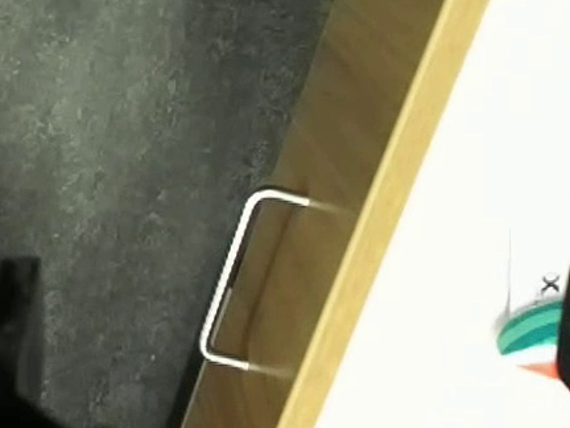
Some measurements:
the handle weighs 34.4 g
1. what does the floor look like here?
it's a dark grey, mottled floor.
2. What's the camera's distance to point (360, 251) (millimetres)? No need to be exact.
452 mm.
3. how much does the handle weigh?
34.4 g
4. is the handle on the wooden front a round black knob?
no, it's a light, bar-shaped pull handle.
5. How far does point (502, 11) lie from the point of view of this shot (millimetres)? No need to be exact.
449 mm.
6. How far away does point (513, 254) sit from the point where this was shot (millimetres)? No need to be exact.
588 mm.
7. ok so the drawer at (488, 178) and point (128, 161), which one is further away from the camera in this shot
Point (128, 161).
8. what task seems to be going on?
it's not clear, but the camera is over a handle on a wooden front, so it may be about opening or closing a drawer.
